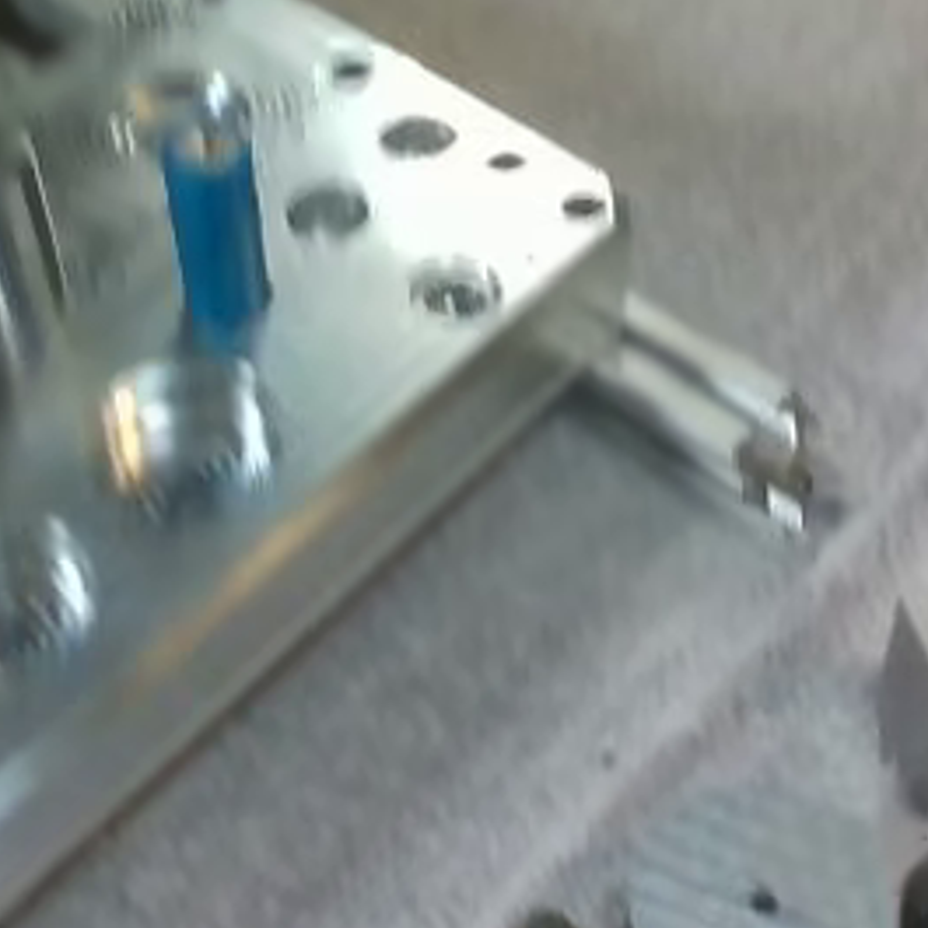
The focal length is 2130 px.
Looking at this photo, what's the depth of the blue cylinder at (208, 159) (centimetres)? ~39.8 cm
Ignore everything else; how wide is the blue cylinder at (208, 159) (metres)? ~0.017 m
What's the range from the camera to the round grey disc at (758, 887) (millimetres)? ~380 mm
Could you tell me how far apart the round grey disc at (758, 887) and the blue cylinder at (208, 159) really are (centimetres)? ~16.6 cm
